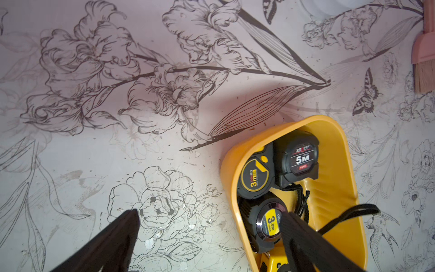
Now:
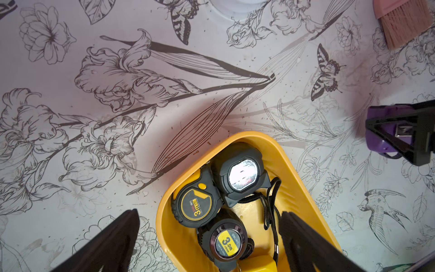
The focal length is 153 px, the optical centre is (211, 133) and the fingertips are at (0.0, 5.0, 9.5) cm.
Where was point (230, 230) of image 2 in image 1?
[277, 210]
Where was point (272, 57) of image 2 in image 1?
[332, 64]
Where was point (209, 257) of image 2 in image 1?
[252, 232]
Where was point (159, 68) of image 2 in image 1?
[241, 36]
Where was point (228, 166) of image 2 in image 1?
[293, 146]
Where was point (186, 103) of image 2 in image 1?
[255, 79]
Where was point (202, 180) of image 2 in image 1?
[265, 153]
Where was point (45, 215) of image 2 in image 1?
[93, 146]
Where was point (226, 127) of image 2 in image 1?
[282, 114]
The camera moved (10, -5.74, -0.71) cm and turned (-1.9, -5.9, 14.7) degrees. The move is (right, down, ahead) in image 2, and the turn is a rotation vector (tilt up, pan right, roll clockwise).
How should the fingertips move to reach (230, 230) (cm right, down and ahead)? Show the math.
Same point in image 1: (277, 210)
Lens distortion: small
With the camera's turn undone = (277, 210) rotated by (1.9, 5.9, -14.7) degrees = (313, 186)
Shift in x = 313 - 230 = 83 px
Pixels from centre = 313 - 211 = 102 px
Depth = (focal length · move right - pixels from centre · move ahead) / shift = (153 · 10 - 102 · (-0.71)) / 83 = (1530 - (-72.42)) / 83 = 1602.42 / 83 = 19.3 cm
Right of the camera ≈ 2.4 cm
Down from the camera ≈ 11.5 cm
From the fingertips = (right, down, depth) - fingertips = (2.4, 11.5, 19.3) - (0.0, 5.0, 9.5) = (2.4, 6.5, 9.8) cm
Between the fingers? no
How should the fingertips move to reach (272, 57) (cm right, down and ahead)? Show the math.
Same point in image 1: (332, 64)
Lens distortion: small
With the camera's turn undone = (332, 64) rotated by (1.9, 5.9, -14.7) degrees = (337, 17)
Shift in x = 337 - 272 = 65 px
Pixels from centre = 337 - 211 = 126 px
Depth = (focal length · move right - pixels from centre · move ahead) / shift = (153 · 10 - 126 · (-0.71)) / 65 = (1530 - (-89.46)) / 65 = 1619.46 / 65 = 24.9 cm
Right of the camera ≈ 9.9 cm
Down from the camera ≈ -11.7 cm
From the fingertips = (right, down, depth) - fingertips = (9.9, -11.7, 24.9) - (0.0, 5.0, 9.5) = (9.9, -16.7, 15.4) cm
Between the fingers? no
